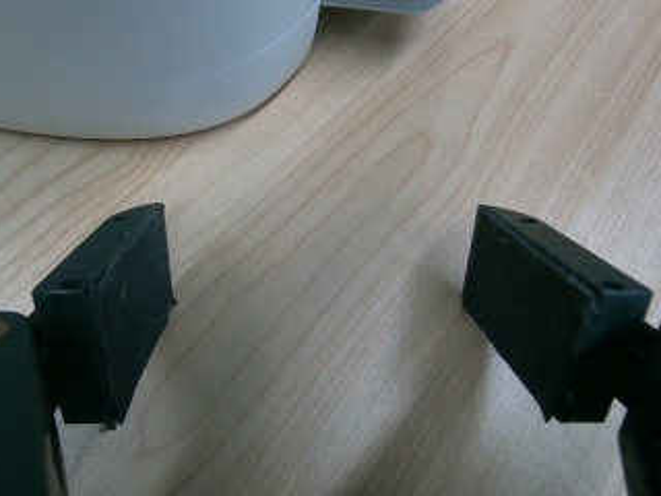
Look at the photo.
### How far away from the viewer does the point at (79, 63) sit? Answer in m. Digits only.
0.09

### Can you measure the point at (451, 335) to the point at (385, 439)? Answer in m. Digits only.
0.03

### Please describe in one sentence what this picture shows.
The picture shows two black gripper fingers held apart above a light wood-grain surface, with part of a smooth, pale grey object with a rounded edge visible at the top left.

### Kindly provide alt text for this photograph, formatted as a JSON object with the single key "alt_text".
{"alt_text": "Open black gripper fingers over a pale wood-grain surface, with a rounded light grey object partly in view at the upper left."}

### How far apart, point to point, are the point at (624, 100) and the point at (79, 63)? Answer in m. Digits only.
0.15

